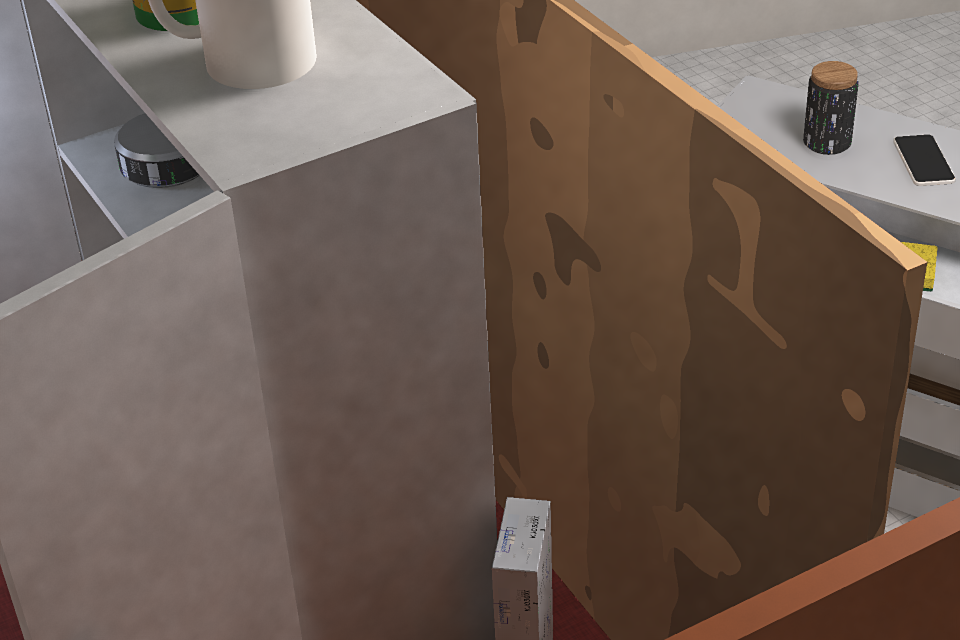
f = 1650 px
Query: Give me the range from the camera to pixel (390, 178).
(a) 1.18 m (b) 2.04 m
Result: a
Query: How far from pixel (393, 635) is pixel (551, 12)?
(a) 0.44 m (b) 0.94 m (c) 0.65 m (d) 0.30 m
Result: c
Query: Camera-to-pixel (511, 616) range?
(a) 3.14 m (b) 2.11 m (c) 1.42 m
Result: c
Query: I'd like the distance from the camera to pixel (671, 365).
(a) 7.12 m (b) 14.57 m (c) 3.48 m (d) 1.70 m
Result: d
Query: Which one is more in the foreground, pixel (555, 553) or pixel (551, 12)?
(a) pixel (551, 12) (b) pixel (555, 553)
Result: a
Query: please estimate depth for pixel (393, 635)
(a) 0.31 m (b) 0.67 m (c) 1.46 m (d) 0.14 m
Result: c
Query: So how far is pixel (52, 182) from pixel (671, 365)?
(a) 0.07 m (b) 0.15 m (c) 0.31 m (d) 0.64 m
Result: d
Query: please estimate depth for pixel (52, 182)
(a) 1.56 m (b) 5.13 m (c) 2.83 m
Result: a
